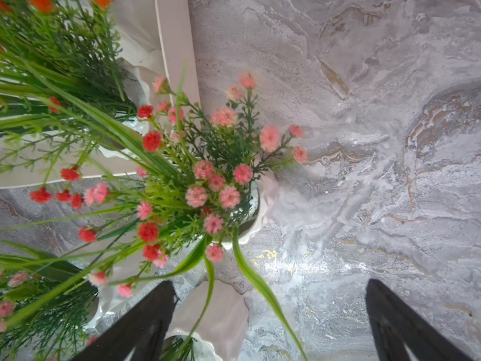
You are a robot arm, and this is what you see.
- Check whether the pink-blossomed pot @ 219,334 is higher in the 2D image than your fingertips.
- No.
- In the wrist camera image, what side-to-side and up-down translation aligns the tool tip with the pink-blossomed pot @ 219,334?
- Left: 5.1 centimetres, down: 14.6 centimetres.
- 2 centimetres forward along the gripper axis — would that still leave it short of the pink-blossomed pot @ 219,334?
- Yes.
